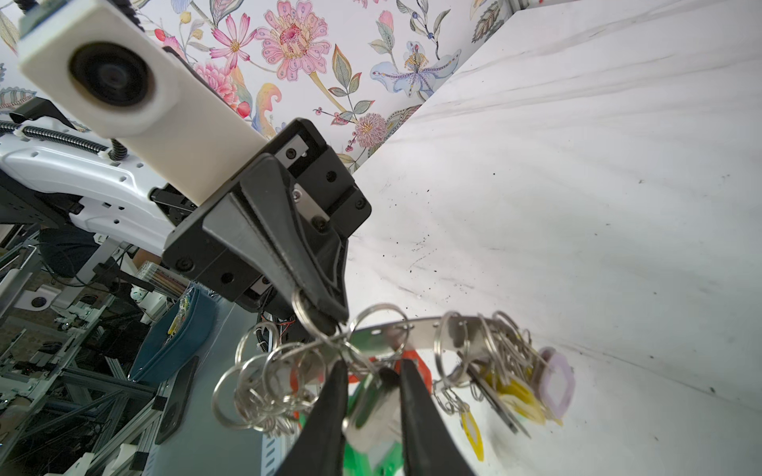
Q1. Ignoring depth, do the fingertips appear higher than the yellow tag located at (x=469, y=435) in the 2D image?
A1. Yes.

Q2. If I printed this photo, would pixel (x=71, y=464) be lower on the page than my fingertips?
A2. Yes.

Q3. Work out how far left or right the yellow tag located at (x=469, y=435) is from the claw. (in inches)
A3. Looks like 3.5 inches right.

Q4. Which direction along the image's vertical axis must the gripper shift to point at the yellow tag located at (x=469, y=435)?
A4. Down.

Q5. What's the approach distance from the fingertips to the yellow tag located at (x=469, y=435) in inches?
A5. It's 2.7 inches.

